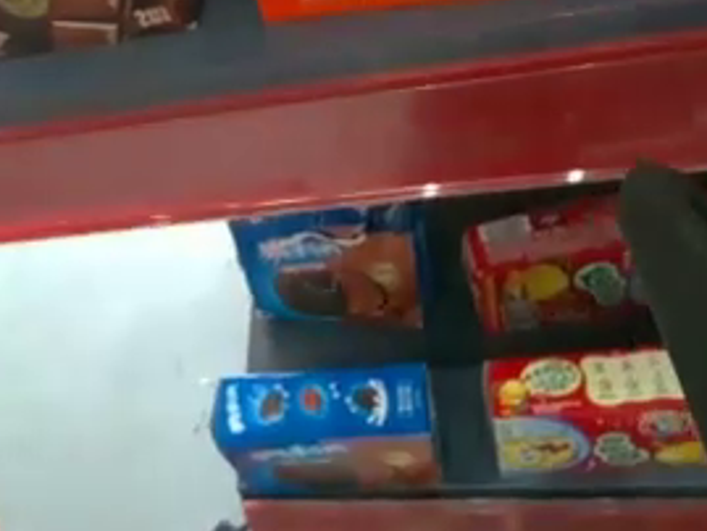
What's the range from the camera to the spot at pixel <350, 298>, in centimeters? 56.6 centimeters
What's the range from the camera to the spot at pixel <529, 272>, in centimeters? 52.3 centimeters
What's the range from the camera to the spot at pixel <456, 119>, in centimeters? 22.4 centimeters
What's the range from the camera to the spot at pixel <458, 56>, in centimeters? 22.2 centimeters
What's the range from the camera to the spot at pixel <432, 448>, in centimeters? 47.3 centimeters
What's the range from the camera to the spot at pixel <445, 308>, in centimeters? 57.5 centimeters
